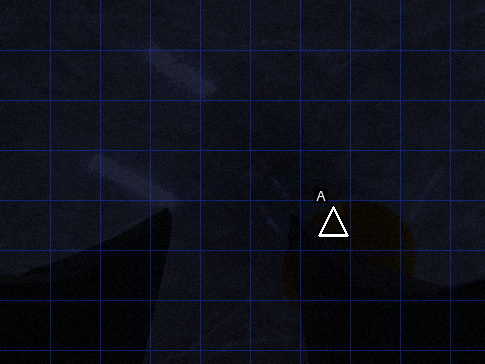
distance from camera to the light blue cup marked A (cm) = 26.4
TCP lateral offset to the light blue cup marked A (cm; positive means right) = 8.7
